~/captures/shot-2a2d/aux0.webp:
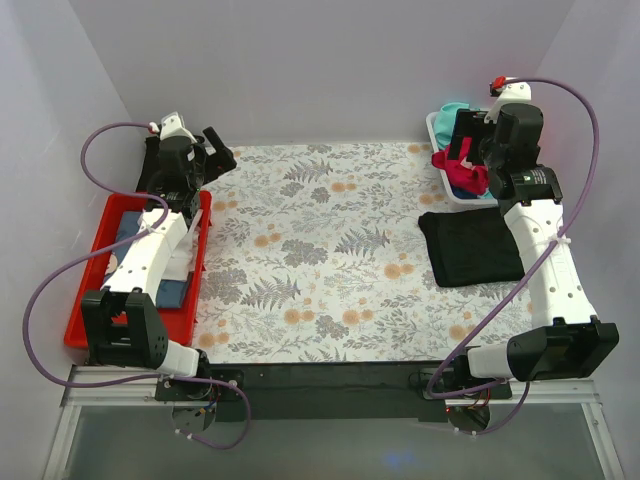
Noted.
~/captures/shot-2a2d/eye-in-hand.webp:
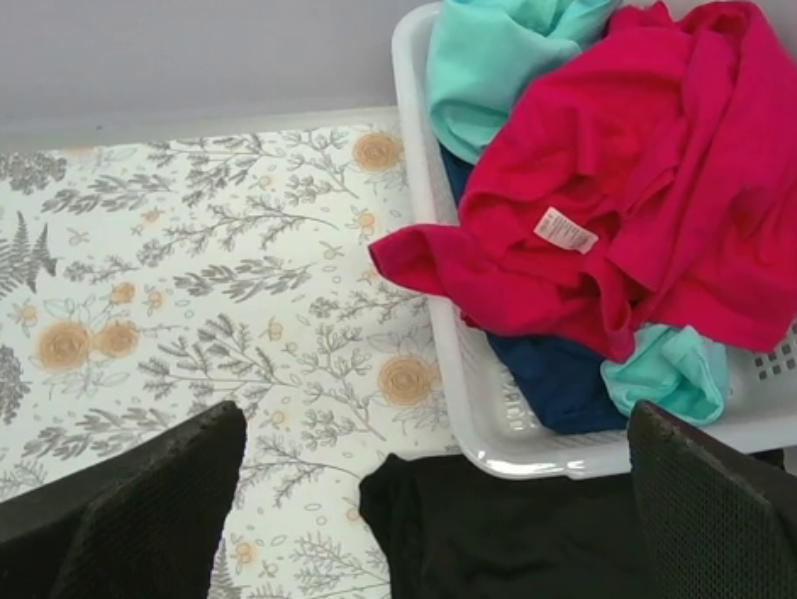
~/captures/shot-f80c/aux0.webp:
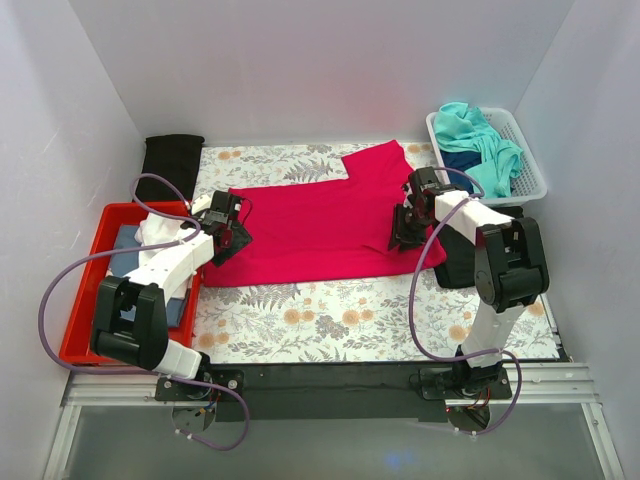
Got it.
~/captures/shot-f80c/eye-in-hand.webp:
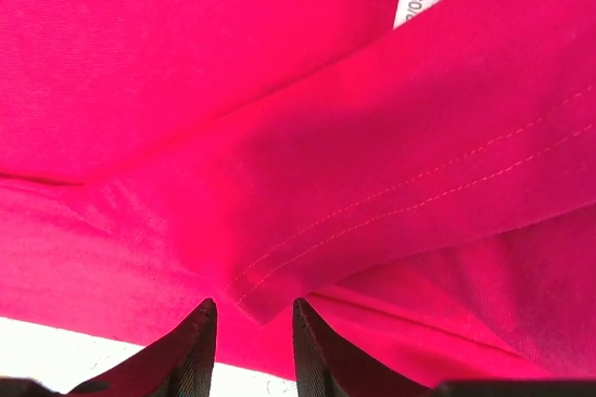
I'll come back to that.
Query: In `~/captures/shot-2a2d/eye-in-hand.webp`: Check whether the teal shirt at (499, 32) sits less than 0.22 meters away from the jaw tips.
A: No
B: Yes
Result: A
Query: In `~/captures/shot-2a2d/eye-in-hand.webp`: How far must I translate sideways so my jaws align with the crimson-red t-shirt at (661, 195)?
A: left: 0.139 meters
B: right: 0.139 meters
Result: B
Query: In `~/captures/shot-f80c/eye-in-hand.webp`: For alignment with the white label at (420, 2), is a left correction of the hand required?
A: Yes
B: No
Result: B
